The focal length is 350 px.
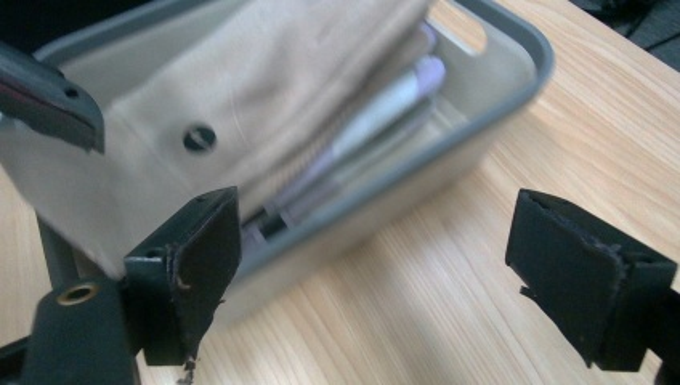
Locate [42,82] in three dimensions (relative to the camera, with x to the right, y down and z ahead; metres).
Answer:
(-0.080, -0.030, 0.093)

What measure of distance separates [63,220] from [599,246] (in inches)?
6.98

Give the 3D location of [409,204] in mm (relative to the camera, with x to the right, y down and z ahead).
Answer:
(46, 8, 229)

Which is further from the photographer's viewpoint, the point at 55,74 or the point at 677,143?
the point at 677,143

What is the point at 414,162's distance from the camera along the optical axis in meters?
0.159

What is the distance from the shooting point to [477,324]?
20.5 cm

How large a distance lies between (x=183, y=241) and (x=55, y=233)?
0.127 meters

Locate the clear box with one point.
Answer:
(514,79)

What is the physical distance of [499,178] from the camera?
0.250 metres

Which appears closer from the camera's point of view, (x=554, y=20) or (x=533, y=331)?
(x=533, y=331)

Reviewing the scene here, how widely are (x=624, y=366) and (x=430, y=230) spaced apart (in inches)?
6.67

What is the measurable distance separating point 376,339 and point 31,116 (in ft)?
0.614

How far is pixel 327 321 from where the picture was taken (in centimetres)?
21.1

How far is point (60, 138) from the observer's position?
108 mm

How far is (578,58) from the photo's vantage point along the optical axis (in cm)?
30.2

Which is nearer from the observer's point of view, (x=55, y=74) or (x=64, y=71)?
(x=55, y=74)

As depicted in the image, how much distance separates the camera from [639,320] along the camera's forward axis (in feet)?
0.205

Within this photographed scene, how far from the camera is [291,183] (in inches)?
7.58
